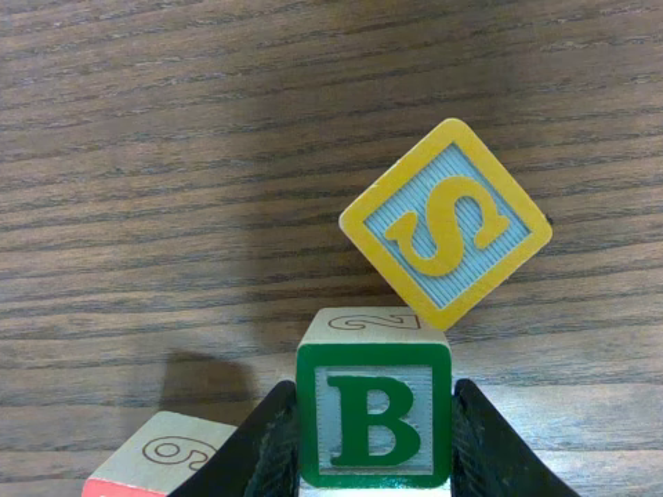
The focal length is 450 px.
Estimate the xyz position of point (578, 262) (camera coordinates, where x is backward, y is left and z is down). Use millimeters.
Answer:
(-107, -61, 4)

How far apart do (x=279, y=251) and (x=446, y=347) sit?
5.2cm

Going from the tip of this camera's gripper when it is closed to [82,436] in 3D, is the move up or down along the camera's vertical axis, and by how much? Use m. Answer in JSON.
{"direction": "down", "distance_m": 0.018}

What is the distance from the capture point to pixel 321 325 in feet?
0.322

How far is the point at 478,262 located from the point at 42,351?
118 mm

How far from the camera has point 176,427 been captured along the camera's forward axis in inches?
4.63

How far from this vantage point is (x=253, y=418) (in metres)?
0.078

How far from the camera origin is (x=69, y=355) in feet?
0.414

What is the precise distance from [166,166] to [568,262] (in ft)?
0.341

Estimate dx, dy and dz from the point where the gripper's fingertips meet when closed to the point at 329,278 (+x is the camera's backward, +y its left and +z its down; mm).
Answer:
(-20, 7, -26)

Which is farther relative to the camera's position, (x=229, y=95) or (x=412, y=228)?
(x=229, y=95)

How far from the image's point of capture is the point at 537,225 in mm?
78

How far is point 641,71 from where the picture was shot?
3.96 inches

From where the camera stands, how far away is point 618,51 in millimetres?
101

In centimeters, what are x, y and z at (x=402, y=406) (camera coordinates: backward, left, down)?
(-8.2, -1.3, 2.9)

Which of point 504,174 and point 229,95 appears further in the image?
point 229,95

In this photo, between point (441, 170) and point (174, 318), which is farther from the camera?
point (174, 318)

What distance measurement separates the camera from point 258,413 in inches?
3.14

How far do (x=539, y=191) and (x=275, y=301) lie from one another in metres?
0.072

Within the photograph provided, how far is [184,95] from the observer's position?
4.48 inches

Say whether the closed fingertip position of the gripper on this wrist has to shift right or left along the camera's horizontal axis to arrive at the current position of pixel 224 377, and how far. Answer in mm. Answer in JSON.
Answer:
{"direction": "left", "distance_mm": 35}

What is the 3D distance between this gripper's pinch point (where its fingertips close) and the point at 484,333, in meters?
0.038

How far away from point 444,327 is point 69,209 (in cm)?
9.9

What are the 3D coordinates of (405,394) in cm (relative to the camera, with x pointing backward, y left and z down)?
(-8.2, -1.4, 2.7)
